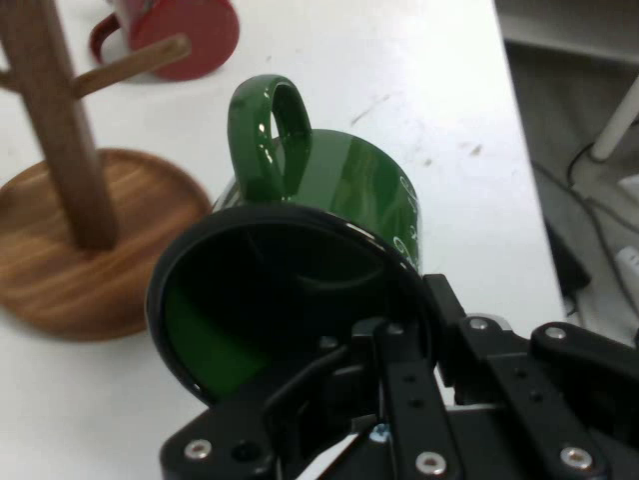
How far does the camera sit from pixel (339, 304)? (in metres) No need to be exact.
0.23
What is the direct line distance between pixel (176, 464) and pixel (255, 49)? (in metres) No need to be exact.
0.52
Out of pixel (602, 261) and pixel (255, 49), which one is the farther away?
pixel (602, 261)
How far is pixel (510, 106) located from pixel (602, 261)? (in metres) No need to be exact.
0.92
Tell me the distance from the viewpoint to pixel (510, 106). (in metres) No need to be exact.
0.58
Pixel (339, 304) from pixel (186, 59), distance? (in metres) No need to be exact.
0.34
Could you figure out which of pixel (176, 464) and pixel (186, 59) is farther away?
pixel (186, 59)
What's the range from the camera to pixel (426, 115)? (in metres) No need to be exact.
0.55
